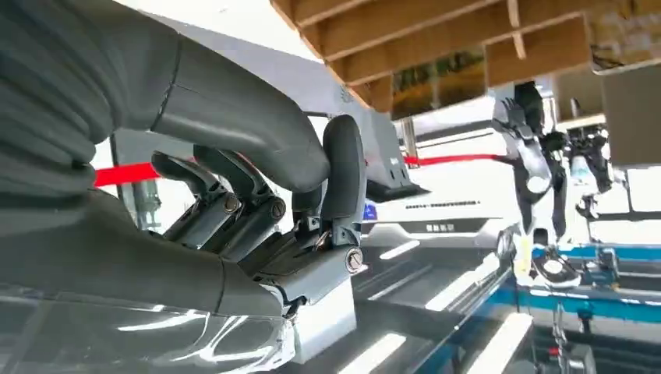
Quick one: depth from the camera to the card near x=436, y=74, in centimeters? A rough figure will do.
~19 cm

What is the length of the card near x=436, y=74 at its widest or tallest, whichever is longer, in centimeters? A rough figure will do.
~5 cm

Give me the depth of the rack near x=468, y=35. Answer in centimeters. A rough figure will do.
~18 cm

